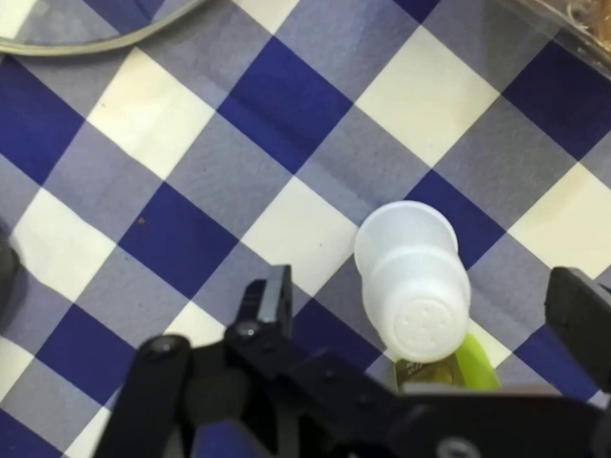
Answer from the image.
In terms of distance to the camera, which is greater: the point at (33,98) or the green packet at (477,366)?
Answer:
the point at (33,98)
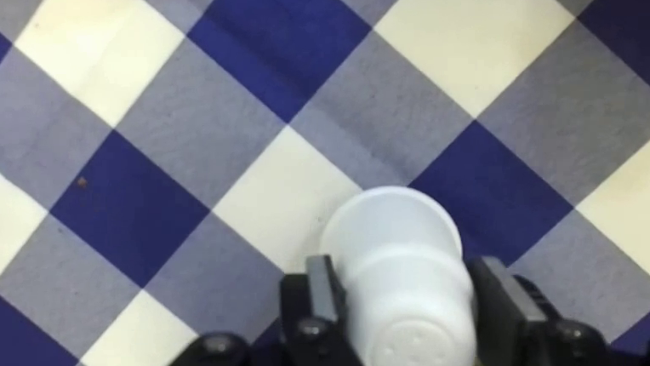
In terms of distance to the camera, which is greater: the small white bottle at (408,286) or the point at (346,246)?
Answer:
the point at (346,246)
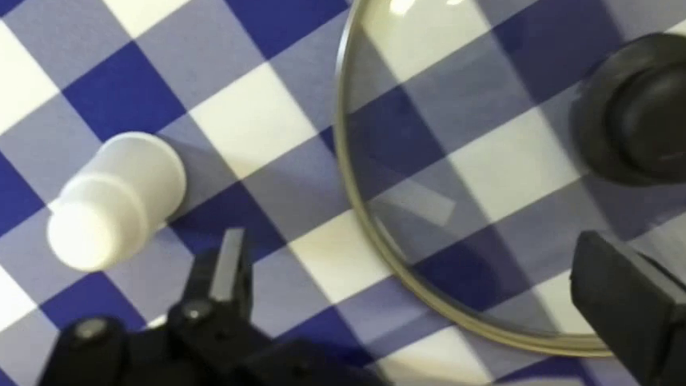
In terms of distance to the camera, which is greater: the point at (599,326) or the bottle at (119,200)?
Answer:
the bottle at (119,200)
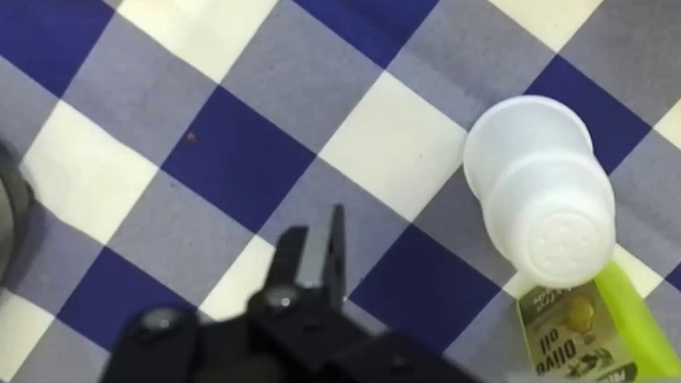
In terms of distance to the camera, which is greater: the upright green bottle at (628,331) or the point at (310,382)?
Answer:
the upright green bottle at (628,331)
